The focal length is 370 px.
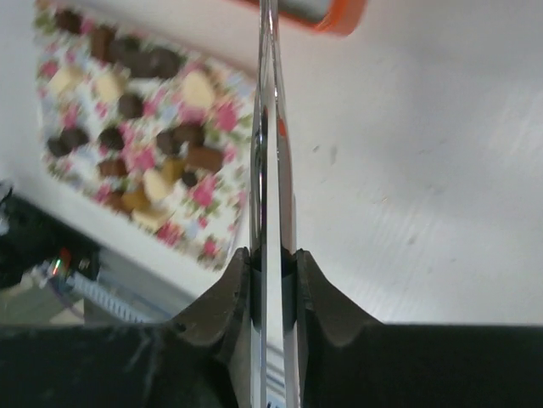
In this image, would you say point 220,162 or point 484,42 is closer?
point 484,42

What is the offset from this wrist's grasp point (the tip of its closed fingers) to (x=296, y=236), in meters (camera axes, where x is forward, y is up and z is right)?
(0.210, -0.013, 0.022)

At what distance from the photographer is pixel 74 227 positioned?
533mm

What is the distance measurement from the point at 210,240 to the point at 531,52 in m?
0.326

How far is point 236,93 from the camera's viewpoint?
33.2 centimetres

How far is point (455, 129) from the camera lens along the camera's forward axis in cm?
26.4

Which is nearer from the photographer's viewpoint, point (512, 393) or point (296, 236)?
point (512, 393)

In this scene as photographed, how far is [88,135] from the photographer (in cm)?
44.4

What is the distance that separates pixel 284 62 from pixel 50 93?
12.27 inches

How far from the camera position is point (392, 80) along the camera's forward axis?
0.272m

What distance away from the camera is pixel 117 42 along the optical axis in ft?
1.166

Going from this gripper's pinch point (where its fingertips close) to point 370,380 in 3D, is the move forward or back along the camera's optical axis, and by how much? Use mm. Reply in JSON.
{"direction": "back", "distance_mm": 115}

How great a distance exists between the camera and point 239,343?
6.2cm

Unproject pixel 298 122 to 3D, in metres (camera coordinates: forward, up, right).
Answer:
(0.318, 0.070, 0.023)

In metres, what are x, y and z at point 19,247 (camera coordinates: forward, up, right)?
(0.500, -0.059, -0.342)

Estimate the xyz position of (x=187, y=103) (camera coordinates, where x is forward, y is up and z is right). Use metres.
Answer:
(0.361, 0.098, -0.082)

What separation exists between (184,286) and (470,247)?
329mm

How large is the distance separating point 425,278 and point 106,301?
47.1cm

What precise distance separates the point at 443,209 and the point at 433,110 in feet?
0.256

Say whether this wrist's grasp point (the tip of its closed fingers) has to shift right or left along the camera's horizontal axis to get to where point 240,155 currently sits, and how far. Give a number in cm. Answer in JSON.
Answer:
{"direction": "left", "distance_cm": 3.2}

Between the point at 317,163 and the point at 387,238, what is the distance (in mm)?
89

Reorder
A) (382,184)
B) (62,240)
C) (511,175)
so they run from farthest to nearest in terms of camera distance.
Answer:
(62,240) → (382,184) → (511,175)

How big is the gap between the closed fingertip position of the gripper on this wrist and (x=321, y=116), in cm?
18.7

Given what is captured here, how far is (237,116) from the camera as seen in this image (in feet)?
1.117

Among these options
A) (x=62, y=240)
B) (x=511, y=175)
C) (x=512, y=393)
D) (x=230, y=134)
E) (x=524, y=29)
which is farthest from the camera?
(x=62, y=240)

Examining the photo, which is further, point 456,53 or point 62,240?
point 62,240

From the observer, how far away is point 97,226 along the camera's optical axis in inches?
19.86
